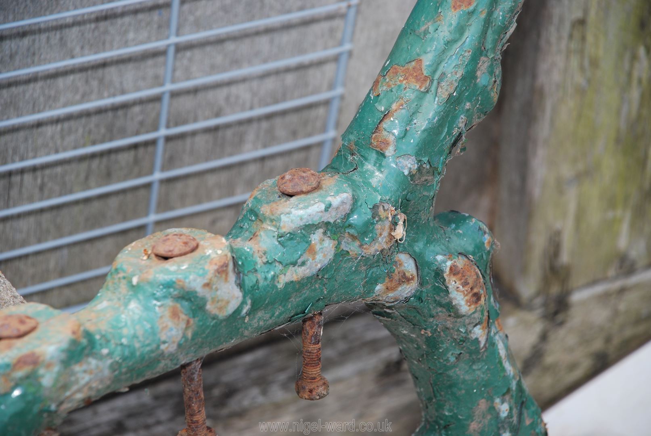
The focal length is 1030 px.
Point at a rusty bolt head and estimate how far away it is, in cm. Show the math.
Position in the image: (174, 245)
Opposite edges: (151, 249), (198, 242)
Size in pixels = sqrt((198 - 151)**2 + (249 - 242)**2) = 48 px
Real size ~ 1.5 cm
Distance from the camera = focal length * real size / size in pixels = 1030 * 1.5 / 48 = 32.2 cm
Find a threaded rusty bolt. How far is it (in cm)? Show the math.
Position in the image: (312, 360)
Opposite edges: (311, 399), (312, 314)
Size in pixels = sqrt((312 - 311)**2 + (399 - 314)**2) = 85 px
Real size ~ 3.1 cm
Distance from the camera = focal length * real size / size in pixels = 1030 * 3.1 / 85 = 37.6 cm
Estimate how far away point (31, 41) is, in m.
0.471
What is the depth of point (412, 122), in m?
0.387
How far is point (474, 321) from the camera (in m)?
0.418
